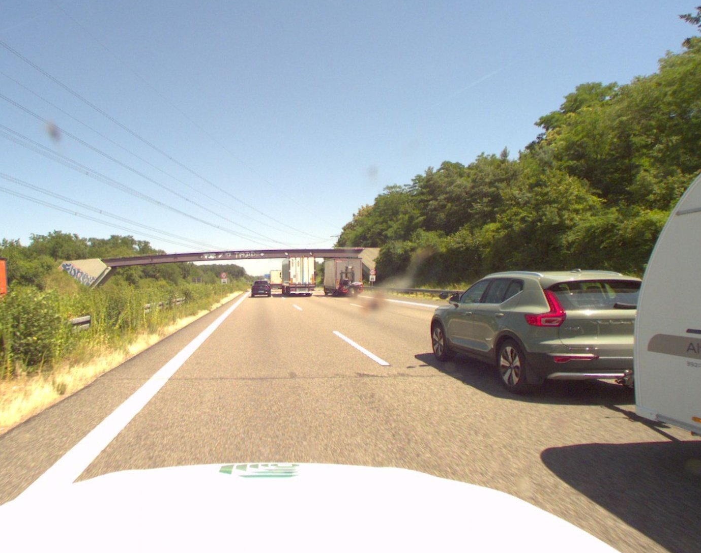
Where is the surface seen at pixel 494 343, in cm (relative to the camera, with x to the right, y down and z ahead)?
(200, 97, 775)

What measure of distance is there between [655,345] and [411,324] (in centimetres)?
1213

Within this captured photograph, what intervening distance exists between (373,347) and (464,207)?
4373 centimetres

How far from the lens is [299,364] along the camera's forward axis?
29.7 ft

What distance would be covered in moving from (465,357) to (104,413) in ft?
18.8

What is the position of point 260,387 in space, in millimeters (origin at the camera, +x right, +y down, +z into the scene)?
(-1334, 1578, 7023)

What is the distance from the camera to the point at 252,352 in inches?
404

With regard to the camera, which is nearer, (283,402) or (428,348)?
(283,402)

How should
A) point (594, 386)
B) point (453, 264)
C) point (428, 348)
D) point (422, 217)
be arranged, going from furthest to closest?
point (422, 217), point (453, 264), point (428, 348), point (594, 386)

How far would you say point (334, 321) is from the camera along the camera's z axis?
59.1ft

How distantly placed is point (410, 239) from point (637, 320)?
63.1 meters

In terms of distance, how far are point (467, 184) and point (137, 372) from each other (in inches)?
1894

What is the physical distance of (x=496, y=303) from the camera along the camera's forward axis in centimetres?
791

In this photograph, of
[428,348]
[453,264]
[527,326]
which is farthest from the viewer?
[453,264]

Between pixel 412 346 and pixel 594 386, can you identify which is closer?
pixel 594 386

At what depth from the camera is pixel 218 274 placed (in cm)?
6082

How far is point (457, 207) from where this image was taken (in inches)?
2058

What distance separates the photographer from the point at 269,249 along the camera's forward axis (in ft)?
258

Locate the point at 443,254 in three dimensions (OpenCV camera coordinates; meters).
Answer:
(8.65, -2.19, 51.42)

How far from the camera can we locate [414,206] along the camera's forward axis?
78055 mm

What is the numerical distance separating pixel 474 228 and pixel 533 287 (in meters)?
39.7

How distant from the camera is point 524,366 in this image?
269 inches

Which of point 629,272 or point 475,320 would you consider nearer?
point 629,272
